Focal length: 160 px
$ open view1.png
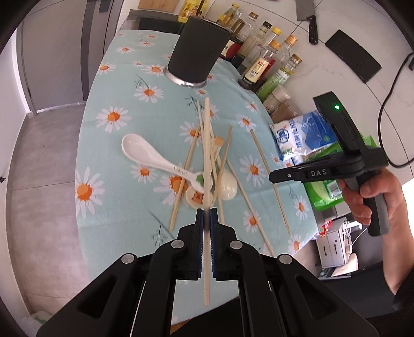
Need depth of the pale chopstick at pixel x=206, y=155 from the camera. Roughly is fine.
5 inches
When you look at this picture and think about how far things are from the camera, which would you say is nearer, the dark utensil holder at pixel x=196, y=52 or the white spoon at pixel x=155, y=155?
the white spoon
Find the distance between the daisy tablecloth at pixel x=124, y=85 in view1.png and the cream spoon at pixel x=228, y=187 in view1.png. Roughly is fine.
11 inches
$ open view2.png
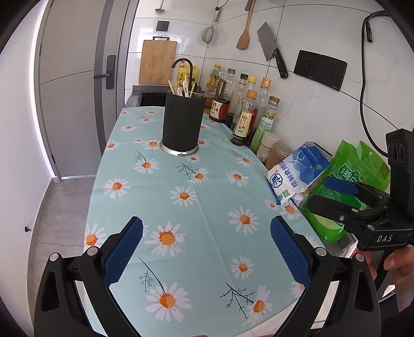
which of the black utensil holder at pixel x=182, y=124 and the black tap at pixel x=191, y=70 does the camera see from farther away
the black tap
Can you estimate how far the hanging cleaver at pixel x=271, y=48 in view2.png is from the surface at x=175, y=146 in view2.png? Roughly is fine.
20 inches
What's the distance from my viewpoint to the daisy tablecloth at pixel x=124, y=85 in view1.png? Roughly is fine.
10 inches
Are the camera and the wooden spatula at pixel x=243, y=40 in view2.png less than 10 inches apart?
nope
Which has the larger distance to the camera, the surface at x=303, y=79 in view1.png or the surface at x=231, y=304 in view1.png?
the surface at x=303, y=79 in view1.png
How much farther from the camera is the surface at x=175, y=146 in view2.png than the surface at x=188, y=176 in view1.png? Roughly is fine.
8 inches
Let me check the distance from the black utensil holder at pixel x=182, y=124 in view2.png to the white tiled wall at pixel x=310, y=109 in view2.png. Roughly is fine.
14 inches
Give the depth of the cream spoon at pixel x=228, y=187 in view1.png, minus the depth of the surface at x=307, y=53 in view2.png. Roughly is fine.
-2 inches
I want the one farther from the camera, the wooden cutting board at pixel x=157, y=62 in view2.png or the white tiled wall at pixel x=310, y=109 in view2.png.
the wooden cutting board
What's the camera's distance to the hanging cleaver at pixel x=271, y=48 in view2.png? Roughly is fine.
16 inches
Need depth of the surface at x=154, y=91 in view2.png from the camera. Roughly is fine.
41 inches
